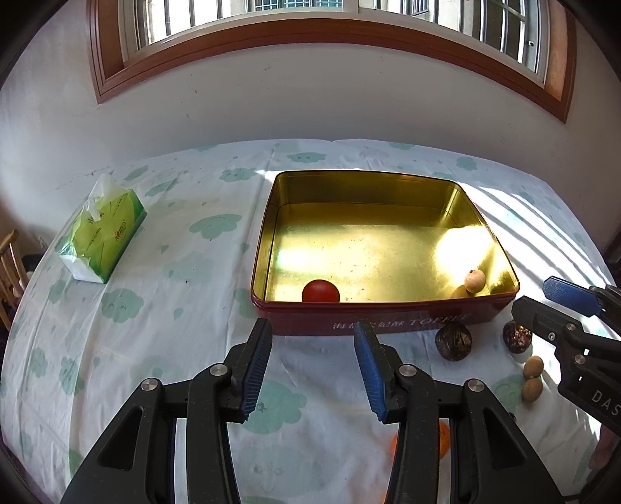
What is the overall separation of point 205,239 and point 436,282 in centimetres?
26.2

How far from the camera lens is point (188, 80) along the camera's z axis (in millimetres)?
417

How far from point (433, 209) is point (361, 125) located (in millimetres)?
361

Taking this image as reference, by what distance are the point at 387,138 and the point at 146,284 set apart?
1.999 ft

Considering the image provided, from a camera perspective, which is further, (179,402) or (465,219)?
(465,219)

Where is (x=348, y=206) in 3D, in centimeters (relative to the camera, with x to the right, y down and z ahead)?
(4.7, -7.0, 29.2)

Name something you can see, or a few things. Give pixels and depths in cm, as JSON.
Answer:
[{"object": "cloud-print tablecloth", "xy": [175, 271], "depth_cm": 23.2}, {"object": "gold-lined red rectangular tin", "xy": [388, 320], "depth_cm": 16.7}]

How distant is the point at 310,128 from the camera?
21.14 inches

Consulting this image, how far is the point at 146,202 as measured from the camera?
326mm

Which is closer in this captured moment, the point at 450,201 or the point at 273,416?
the point at 273,416

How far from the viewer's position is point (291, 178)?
264mm

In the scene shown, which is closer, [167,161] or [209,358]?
[209,358]

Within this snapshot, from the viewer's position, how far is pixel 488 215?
297 mm

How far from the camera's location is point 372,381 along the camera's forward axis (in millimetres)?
80

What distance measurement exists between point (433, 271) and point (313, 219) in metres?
0.15

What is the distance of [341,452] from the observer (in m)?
0.13

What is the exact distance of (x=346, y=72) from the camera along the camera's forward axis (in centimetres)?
42.3

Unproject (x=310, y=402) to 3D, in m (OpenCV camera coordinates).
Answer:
(-0.001, 0.103, 0.154)
